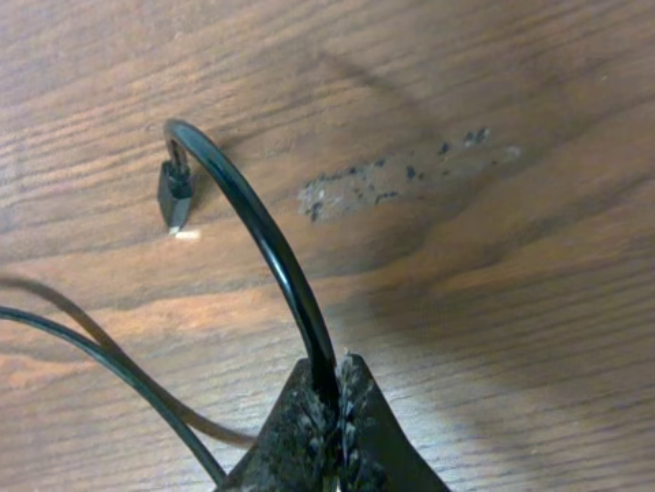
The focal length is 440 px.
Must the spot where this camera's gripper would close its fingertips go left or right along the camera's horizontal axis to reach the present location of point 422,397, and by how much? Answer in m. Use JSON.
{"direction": "right", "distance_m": 0.034}

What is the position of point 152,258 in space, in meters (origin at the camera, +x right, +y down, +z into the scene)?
(-0.072, 0.005, 0.179)

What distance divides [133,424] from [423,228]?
5.28 inches

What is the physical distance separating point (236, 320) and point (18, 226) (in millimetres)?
113

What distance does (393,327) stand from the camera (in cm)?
15.7

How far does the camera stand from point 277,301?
167 millimetres

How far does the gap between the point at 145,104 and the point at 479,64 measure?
13.9 cm

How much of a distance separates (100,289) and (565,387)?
17.8cm

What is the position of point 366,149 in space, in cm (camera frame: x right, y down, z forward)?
(1.5, -3.7, 16.9)

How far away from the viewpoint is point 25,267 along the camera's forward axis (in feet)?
0.626

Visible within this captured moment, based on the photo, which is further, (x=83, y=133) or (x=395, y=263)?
(x=83, y=133)

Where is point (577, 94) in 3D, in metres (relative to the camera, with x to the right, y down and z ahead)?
(0.088, -0.053, 0.156)

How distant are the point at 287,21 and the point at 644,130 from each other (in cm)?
14.0

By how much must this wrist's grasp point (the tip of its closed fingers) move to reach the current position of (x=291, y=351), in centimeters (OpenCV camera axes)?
(-1.2, 0.4, 6.8)

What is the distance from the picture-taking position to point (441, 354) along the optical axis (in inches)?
6.01

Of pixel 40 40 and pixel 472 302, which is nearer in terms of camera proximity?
pixel 472 302

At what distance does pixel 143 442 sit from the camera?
0.554 ft

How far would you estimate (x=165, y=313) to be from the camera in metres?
0.175

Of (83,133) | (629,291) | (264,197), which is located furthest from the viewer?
(83,133)

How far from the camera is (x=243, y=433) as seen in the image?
0.531 feet

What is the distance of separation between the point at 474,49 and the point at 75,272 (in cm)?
18.4

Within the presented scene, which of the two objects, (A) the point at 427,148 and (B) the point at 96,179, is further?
(B) the point at 96,179

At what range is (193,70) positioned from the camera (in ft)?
0.618

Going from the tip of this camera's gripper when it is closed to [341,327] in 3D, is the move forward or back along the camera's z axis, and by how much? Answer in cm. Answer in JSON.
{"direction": "forward", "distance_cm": 6.6}

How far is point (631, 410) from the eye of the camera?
0.459ft

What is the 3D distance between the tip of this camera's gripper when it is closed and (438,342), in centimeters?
7.1

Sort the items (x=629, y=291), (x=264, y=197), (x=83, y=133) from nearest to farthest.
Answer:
(x=629, y=291) < (x=264, y=197) < (x=83, y=133)
